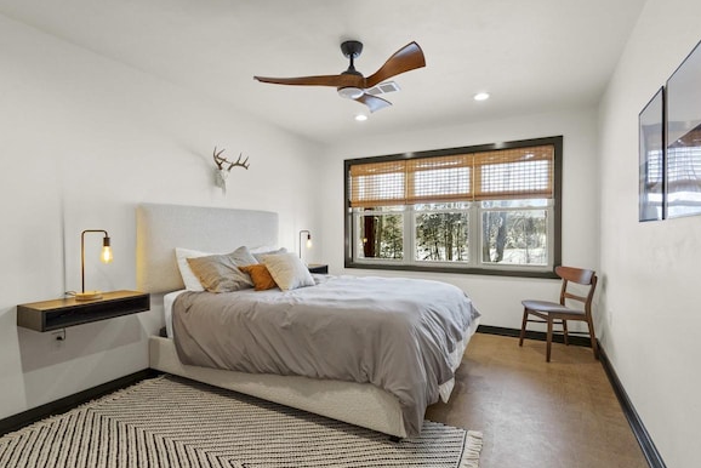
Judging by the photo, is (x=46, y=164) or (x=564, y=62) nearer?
(x=46, y=164)

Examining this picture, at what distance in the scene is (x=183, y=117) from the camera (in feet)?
11.6

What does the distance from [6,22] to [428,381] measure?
11.2 feet

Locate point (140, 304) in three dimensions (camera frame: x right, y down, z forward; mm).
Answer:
(-1548, 521, 2779)

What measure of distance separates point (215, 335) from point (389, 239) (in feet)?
10.4

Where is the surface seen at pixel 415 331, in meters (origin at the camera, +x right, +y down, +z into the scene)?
(0.37, 0.56, 2.19)

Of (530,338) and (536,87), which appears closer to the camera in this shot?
(536,87)

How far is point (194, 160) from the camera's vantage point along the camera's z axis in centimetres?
364

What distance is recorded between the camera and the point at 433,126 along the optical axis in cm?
484

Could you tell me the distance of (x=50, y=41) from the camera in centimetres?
259

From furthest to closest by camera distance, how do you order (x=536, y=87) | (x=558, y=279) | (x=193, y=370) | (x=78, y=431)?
(x=558, y=279) > (x=536, y=87) > (x=193, y=370) > (x=78, y=431)

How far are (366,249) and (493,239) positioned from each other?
1765 millimetres

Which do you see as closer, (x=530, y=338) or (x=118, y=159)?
(x=118, y=159)

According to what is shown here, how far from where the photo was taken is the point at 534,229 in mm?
4503

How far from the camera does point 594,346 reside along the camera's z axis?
11.8 ft

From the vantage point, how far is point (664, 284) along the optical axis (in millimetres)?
1909

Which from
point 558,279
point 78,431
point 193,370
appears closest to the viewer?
point 78,431

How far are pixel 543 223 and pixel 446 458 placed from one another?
3.26 metres

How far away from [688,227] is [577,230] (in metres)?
2.82

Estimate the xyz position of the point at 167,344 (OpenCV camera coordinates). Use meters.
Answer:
(-1.49, 0.90, 3.08)

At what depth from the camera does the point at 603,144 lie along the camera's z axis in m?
3.73

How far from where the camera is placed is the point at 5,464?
199 centimetres

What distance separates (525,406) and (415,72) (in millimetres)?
2719
